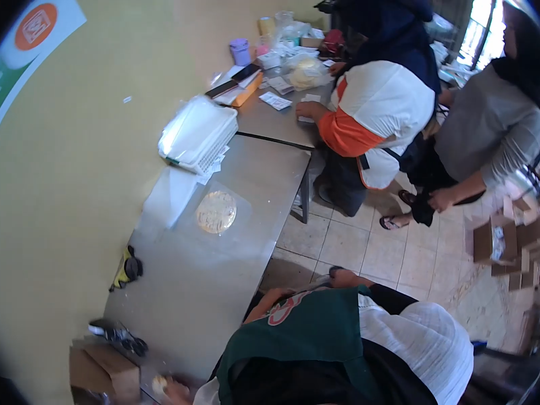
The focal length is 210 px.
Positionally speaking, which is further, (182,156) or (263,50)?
(263,50)

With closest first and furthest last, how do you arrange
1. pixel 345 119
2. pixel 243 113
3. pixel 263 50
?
pixel 345 119, pixel 243 113, pixel 263 50

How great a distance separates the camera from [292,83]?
951mm

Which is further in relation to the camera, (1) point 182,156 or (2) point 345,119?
(1) point 182,156

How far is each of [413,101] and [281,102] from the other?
63.3 centimetres

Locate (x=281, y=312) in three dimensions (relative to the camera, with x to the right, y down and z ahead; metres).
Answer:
(0.016, 0.166, 0.280)

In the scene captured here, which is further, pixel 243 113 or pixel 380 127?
pixel 243 113

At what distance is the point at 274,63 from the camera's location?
41.50 inches

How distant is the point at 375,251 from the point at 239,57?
1.489 meters

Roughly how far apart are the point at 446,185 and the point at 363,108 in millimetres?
557

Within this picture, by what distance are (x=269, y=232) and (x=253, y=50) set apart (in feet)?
3.701

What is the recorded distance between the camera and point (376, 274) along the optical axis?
1.202m

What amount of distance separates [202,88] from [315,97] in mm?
540

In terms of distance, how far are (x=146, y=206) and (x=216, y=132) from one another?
1.392 feet

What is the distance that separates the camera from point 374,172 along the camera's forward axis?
70.8 cm

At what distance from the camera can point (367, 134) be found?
0.495m

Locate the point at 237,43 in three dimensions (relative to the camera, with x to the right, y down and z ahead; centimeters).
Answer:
(-18.2, -86.5, 86.8)

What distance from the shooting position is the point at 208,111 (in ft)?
2.644

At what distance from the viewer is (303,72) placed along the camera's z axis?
3.034ft

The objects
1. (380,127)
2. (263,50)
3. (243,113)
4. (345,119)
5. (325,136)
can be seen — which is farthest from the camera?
(263,50)

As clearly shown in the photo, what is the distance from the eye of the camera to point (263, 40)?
41.01 inches

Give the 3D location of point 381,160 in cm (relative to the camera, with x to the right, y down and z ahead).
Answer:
(41.1, -15.8, 67.6)

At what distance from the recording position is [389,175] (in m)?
0.723
